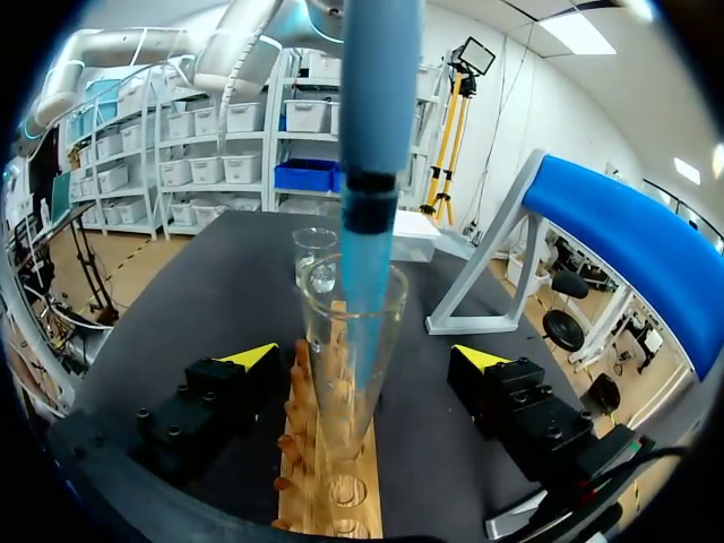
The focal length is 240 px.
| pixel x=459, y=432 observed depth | 0.2m |
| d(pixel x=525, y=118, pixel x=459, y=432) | 3.0m |
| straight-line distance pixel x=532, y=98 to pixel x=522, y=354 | 2.9m |
